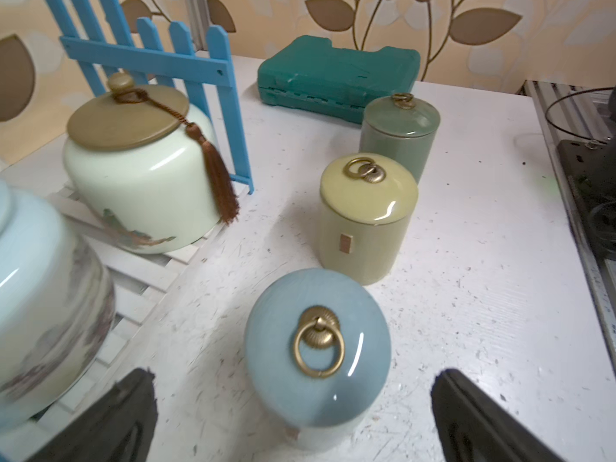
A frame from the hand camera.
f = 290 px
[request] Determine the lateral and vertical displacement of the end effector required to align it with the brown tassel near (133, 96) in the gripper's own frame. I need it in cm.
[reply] left by 13.4 centimeters, up by 6.4 centimeters
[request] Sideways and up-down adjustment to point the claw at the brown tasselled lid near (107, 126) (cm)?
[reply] left by 14.5 centimeters, up by 4.6 centimeters
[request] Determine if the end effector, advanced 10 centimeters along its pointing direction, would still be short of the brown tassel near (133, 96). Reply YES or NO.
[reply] YES
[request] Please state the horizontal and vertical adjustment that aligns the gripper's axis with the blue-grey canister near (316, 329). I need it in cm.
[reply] right by 1.0 centimeters, down by 2.5 centimeters
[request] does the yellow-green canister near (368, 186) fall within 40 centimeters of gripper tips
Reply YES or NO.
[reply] YES
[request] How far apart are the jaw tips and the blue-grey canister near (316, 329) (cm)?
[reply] 5.2 centimeters
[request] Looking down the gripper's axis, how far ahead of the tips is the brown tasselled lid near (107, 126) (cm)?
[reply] 16.7 centimeters
